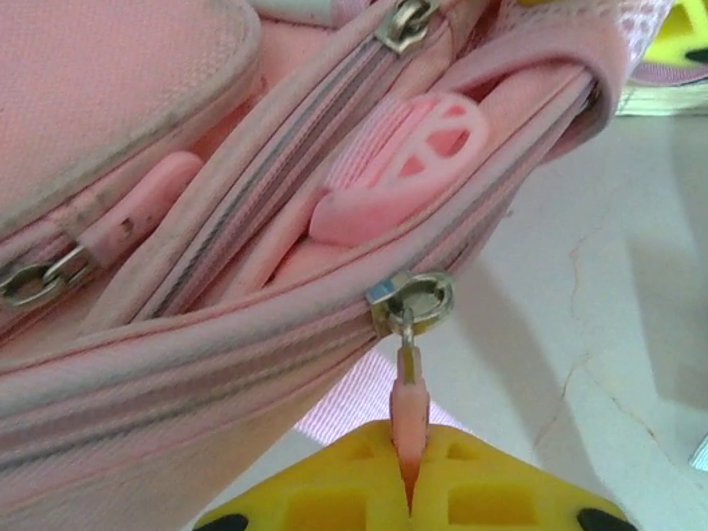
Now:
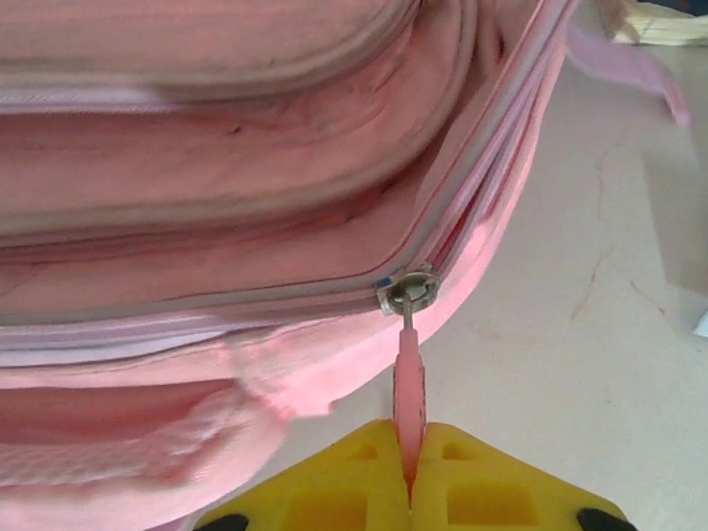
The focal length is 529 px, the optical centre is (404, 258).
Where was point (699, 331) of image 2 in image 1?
[697, 464]
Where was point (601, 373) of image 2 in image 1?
hidden
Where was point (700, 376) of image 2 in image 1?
[704, 521]
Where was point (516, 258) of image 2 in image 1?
[470, 368]
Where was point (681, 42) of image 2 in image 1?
[670, 111]
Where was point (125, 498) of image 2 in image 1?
out of view
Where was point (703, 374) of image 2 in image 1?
[707, 519]
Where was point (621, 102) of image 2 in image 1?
[601, 181]
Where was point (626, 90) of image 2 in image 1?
[607, 167]
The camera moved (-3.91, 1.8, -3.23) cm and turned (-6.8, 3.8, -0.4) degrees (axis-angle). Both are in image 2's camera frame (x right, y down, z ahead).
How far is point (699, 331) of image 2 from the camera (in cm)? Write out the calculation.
Match in image 1: (697, 464)
Lens distortion: small
Corrected for the turn = (697, 464) rotated by (6.8, -3.8, 0.4) degrees = (642, 391)
Parallax in y = 391 - 331 = 60 px
Pixels from centre = 391 - 258 = 133 px
Depth = (focal length * move down - pixels from centre * move ahead) / parallax = (529 * 1.8 - 133 * (-3.23)) / 60 = (952.2 - (-429.59)) / 60 = 1381.79 / 60 = 23.0 cm
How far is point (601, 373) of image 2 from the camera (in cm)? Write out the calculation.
Match in image 1: hidden, so can't triangulate
Depth by eye: about 22.3 cm
